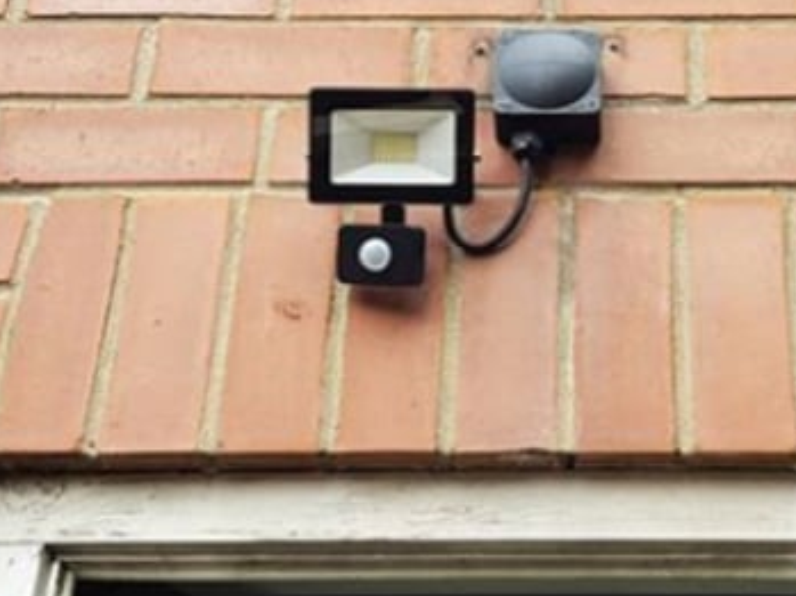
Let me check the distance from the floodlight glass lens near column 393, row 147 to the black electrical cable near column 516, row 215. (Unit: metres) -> 0.11 m
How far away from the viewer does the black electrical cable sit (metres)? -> 1.56 m
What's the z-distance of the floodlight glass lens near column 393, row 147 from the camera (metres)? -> 1.52 m
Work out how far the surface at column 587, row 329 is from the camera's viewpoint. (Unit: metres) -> 1.53 m
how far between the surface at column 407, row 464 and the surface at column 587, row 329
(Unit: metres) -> 0.16 m
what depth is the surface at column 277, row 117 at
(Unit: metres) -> 1.62 m
